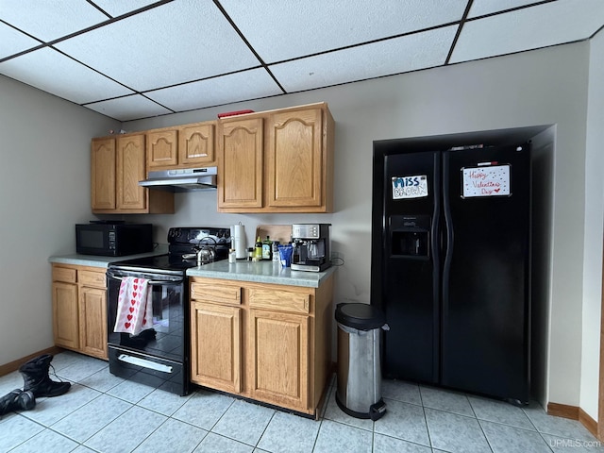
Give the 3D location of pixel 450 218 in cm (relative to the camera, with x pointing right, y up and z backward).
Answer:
(107, 6, -173)

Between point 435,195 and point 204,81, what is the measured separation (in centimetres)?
208

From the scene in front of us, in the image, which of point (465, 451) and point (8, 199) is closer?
point (465, 451)

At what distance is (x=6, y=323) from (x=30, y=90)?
205 cm

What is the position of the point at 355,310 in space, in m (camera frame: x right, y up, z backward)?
(0.38, -0.60, -1.73)

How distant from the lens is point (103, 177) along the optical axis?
8.42 ft

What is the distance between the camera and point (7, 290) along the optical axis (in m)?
2.04

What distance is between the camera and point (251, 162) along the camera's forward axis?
2008 millimetres

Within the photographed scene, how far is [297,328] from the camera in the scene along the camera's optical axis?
1555 mm

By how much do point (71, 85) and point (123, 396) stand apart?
8.60 ft

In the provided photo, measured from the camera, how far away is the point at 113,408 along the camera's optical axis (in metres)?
1.66

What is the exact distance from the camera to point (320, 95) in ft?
7.06

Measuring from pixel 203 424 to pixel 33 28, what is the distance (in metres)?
2.69

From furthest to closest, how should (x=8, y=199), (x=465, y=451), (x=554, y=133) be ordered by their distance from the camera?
(x=8, y=199)
(x=554, y=133)
(x=465, y=451)

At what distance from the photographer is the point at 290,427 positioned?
1511mm

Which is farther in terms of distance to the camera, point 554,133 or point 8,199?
point 8,199

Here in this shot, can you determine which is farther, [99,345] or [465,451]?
[99,345]

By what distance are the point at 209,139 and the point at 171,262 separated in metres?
1.13

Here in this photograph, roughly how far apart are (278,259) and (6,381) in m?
2.37

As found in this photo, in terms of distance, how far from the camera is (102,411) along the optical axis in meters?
1.64

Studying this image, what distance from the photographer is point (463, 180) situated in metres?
1.69

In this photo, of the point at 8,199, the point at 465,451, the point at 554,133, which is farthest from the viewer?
the point at 8,199

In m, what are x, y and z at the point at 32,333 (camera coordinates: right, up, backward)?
(-2.45, -0.98, -2.19)
